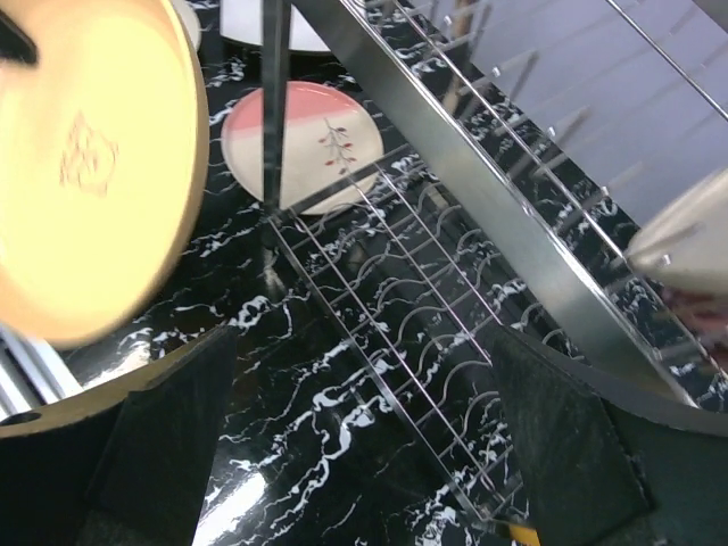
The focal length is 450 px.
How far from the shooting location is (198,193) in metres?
0.200

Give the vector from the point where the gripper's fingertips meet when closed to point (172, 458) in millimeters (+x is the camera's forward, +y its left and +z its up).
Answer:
(-49, 43, -22)

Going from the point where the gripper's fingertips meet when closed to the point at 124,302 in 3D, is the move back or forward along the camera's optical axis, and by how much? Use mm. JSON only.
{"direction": "forward", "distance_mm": 72}

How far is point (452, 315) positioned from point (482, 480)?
190mm

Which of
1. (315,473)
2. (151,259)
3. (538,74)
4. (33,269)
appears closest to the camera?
(151,259)

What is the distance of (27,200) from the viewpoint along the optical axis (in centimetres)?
26.4

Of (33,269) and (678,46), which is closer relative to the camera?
(33,269)

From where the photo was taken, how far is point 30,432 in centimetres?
6.2

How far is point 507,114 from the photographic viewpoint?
69.6 cm

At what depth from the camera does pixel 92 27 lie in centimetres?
24.5

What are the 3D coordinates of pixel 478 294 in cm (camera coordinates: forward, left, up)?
(57.0, -14.0, -2.1)

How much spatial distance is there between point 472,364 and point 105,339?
41.1 cm

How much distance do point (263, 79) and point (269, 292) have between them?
0.265m

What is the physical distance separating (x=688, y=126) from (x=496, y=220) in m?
0.514

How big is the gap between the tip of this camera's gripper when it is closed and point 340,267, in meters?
0.401

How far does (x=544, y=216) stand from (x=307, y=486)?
47.3 cm

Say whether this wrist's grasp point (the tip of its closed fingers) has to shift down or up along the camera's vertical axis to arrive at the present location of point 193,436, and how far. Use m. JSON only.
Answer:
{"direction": "down", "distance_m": 0.021}

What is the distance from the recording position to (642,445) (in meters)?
0.068

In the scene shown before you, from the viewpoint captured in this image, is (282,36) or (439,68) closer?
(282,36)

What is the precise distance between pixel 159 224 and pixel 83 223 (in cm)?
6.4

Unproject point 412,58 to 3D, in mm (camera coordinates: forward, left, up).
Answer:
(700, -69, 346)

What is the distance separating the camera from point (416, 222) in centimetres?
59.2

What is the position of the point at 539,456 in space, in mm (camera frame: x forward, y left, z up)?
(109, -42, -44)

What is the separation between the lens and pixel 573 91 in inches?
24.51

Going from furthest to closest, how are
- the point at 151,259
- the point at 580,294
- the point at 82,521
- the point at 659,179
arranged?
1. the point at 659,179
2. the point at 151,259
3. the point at 580,294
4. the point at 82,521

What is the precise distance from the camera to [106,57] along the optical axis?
243 millimetres

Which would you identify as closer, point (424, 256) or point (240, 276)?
point (240, 276)
